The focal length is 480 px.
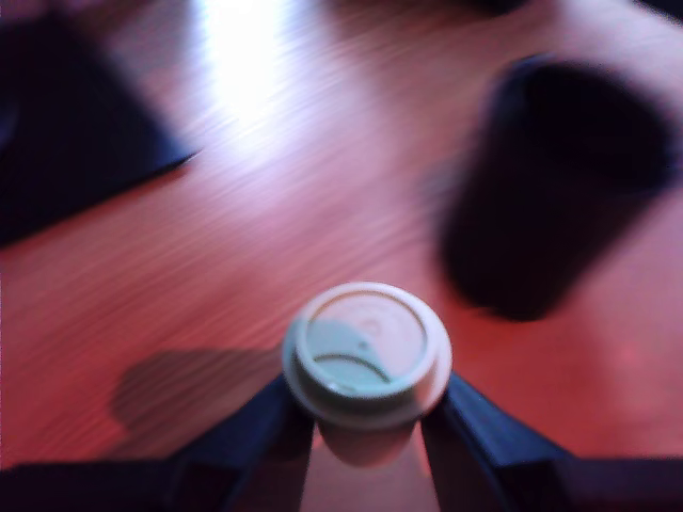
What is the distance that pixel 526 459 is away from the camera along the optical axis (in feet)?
0.254

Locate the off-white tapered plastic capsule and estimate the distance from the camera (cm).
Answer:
(367, 351), 9.7 cm

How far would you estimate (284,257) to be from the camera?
26.2 centimetres

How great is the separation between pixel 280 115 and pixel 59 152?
0.134 meters

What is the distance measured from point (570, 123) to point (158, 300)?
0.219m

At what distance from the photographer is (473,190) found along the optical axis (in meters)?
0.213

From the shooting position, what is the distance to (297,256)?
0.263m

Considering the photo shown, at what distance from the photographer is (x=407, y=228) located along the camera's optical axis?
28.2 centimetres

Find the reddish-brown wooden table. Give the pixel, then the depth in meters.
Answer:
(212, 267), 0.253 meters

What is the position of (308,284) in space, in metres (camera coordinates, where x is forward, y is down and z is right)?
(0.254, 0.015, -0.016)

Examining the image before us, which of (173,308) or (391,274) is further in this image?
(391,274)

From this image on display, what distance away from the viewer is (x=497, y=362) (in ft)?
0.783

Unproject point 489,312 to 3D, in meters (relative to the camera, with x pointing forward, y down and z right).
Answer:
(0.250, 0.029, 0.077)

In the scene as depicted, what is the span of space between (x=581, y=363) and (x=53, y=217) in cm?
27.8

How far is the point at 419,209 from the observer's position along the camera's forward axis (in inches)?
11.50

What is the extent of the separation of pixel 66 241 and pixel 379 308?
212 mm

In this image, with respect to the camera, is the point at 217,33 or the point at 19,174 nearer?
the point at 19,174

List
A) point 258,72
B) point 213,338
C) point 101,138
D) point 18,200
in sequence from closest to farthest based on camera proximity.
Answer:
1. point 213,338
2. point 18,200
3. point 101,138
4. point 258,72

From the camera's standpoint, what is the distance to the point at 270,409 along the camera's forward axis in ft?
0.324
